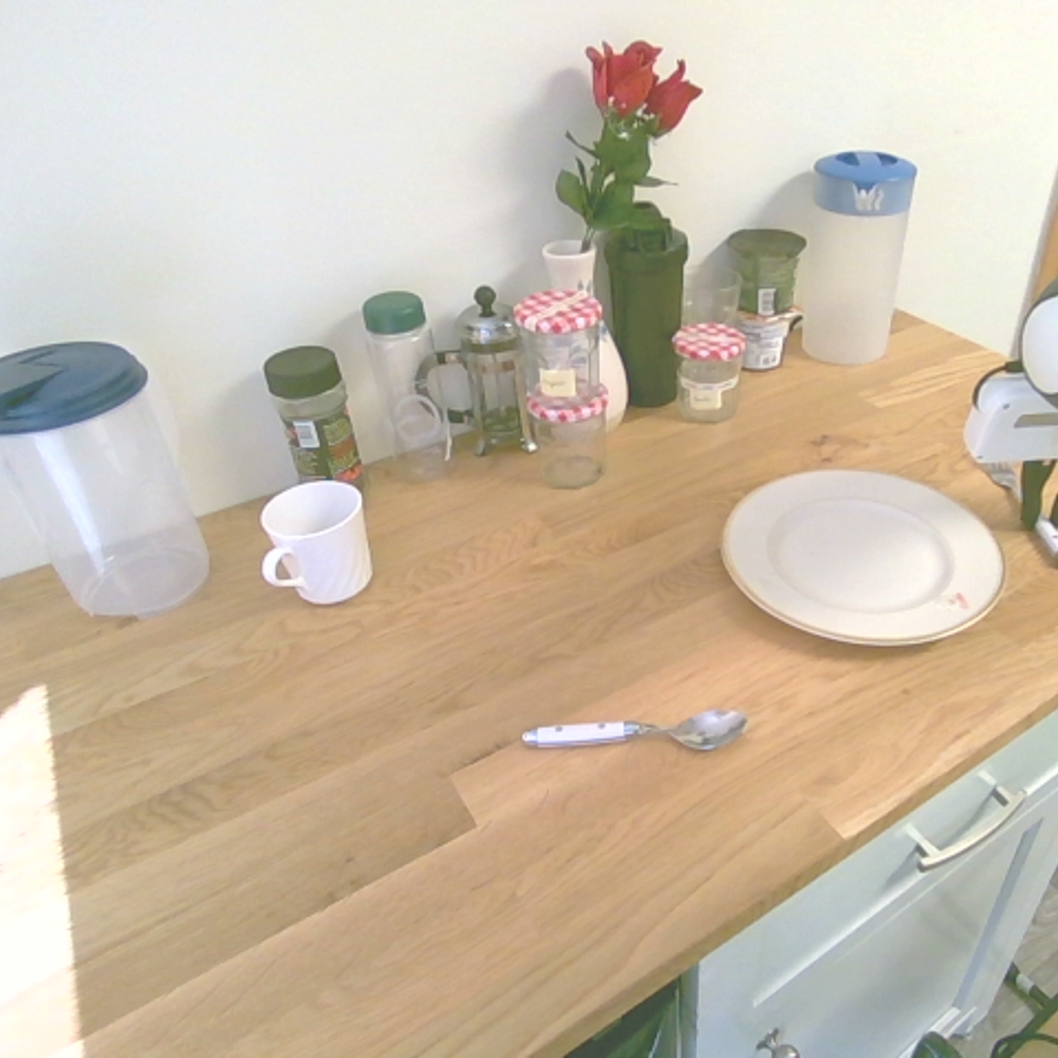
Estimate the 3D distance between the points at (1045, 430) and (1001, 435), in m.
0.037
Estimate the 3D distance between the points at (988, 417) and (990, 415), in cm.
0.3
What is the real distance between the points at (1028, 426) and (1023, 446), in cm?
2.1
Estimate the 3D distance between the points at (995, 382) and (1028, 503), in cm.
15.1
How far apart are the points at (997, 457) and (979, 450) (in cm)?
1.9
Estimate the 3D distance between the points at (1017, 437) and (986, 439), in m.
0.027
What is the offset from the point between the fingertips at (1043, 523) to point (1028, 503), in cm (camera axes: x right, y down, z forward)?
-2.8, -1.9, -2.9
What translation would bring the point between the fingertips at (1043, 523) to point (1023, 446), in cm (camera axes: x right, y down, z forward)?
-5.8, -6.7, -9.1
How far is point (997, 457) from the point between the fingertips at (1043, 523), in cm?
12.8
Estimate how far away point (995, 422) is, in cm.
73.2
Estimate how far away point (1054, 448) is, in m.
0.754
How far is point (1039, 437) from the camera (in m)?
0.745
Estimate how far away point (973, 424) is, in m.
0.747
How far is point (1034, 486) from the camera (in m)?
0.793
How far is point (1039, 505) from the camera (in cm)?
81.1
